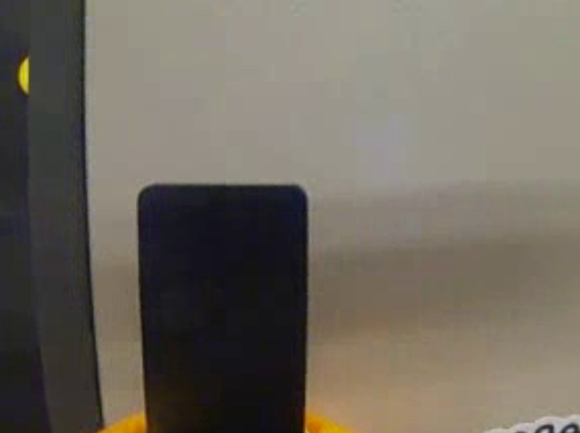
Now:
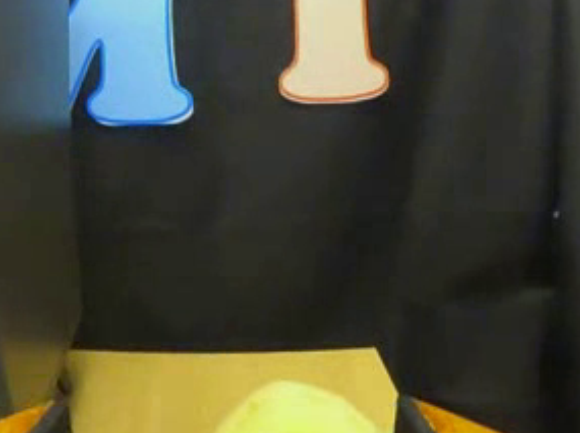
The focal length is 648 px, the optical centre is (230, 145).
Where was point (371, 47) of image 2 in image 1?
out of view
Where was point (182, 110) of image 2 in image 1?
hidden
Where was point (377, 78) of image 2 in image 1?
out of view
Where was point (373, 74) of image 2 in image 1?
out of view
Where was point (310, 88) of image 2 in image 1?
out of view
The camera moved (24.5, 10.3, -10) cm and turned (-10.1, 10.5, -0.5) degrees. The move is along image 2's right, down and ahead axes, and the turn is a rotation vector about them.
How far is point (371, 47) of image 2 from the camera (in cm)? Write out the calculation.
In image 1: out of view, so can't triangulate
Depth by eye: about 84.2 cm
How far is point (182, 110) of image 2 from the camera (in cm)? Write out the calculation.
In image 1: hidden, so can't triangulate
Depth by eye: about 82.1 cm
